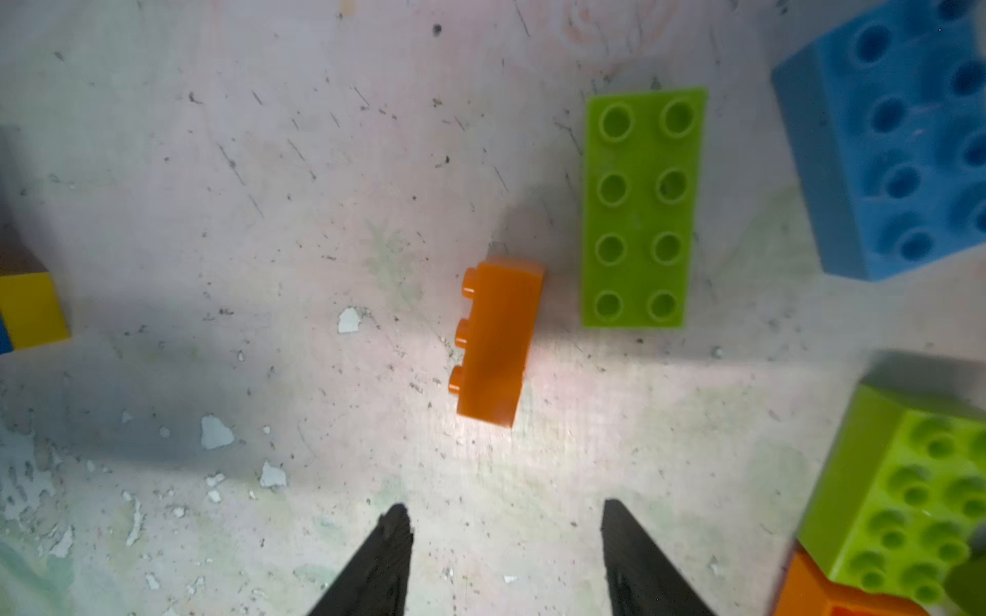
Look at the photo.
- What should the robot do to move the blue brick at (881, 99) to where the orange brick at (508, 289) is? Give the distances along the camera's left/right, up/down and forward/back.
(A) 9 cm left, 4 cm up and 3 cm forward
(B) 9 cm right, 4 cm up and 3 cm forward
(C) 9 cm right, 4 cm down and 3 cm forward
(D) 9 cm left, 4 cm down and 3 cm forward
- D
- In the wrist camera's frame, what's the left/right, up/down and forward/back translation from the orange brick at (508, 289) to the green brick at (642, 129)?
(A) 4 cm left, 4 cm down and 1 cm back
(B) 4 cm right, 4 cm down and 1 cm back
(C) 4 cm right, 4 cm up and 1 cm back
(D) 4 cm left, 4 cm up and 1 cm back
- C
